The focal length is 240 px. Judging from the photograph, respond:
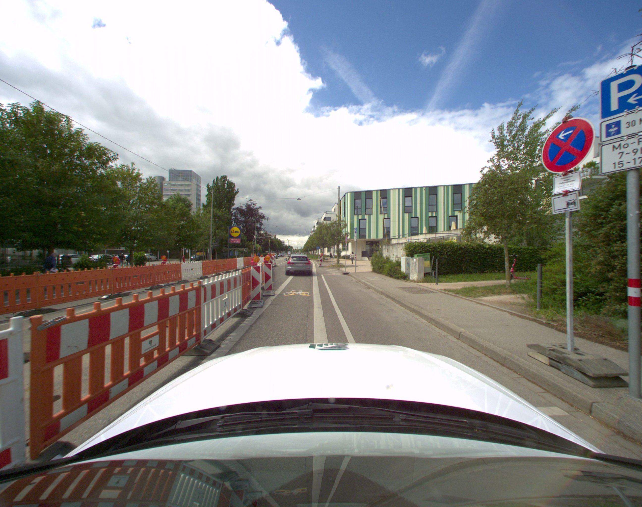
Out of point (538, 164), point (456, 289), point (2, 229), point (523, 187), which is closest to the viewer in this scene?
point (538, 164)

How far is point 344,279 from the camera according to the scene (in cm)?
1465

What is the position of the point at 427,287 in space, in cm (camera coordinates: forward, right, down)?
(957, 408, 141)

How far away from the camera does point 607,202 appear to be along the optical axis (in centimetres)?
395

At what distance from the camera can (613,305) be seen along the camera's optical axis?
156 inches

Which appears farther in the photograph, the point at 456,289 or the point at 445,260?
the point at 445,260

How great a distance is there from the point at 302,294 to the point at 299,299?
0.80m

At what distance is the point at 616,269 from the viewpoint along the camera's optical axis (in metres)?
3.95

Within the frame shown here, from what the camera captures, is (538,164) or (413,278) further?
(413,278)

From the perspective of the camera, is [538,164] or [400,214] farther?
[400,214]

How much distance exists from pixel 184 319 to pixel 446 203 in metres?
38.7

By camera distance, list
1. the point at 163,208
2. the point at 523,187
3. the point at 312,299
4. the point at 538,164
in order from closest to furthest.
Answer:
the point at 538,164 → the point at 312,299 → the point at 163,208 → the point at 523,187

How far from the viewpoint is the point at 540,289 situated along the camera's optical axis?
5.76 meters

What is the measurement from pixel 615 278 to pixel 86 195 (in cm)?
2364

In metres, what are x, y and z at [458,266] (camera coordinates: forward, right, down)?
(13.02, 7.21, 0.78)

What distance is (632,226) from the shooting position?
3.63m

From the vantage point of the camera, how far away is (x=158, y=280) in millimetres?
11242

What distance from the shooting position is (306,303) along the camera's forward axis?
24.5 ft

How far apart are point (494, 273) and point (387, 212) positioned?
86.4ft

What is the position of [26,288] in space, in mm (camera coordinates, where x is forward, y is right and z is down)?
(6261, -7791, 930)

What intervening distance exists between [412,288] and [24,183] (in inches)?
724

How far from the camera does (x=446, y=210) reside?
35.5 m

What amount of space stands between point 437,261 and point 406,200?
33.9m
